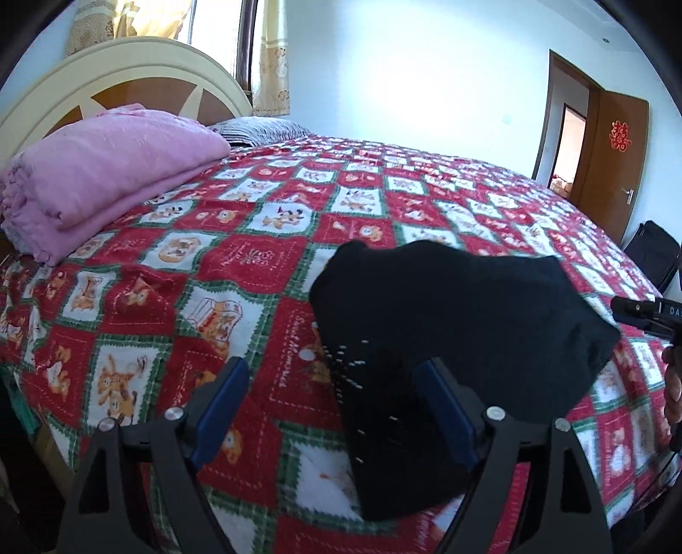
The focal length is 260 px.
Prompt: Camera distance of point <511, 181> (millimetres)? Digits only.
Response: 881

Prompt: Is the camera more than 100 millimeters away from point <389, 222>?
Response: yep

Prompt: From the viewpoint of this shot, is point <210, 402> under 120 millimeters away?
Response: yep

